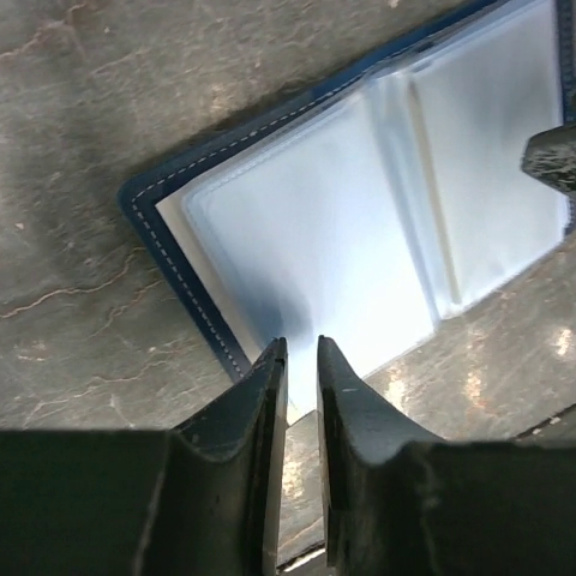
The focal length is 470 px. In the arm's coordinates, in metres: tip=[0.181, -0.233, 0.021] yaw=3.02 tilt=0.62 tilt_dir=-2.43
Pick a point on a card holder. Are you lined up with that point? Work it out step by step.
Card holder: at (373, 216)
Going straight down, the gripper lands at: (288, 337)
Error right in the image ~ 0.030 m
Error up in the image ~ 0.038 m
Image right, in the arm's axes = (cos(yaw), sin(yaw)) = (cos(3.02), sin(3.02)) = (-0.993, 0.121)
Image up, in the arm's axes = (-sin(yaw), cos(yaw)) = (-0.121, -0.993)
Move = error right * image right + error up * image up = 0.030 * (-0.993, 0.121) + 0.038 * (-0.121, -0.993) = (-0.034, -0.034) m
Goal = tip + move = (0.181, -0.233) + (-0.034, -0.034) = (0.147, -0.267) m
Length of the move = sqrt((-0.034)**2 + (-0.034)**2) = 0.048 m
Lined up (within 0.02 m)? 0.048 >= 0.02, so no
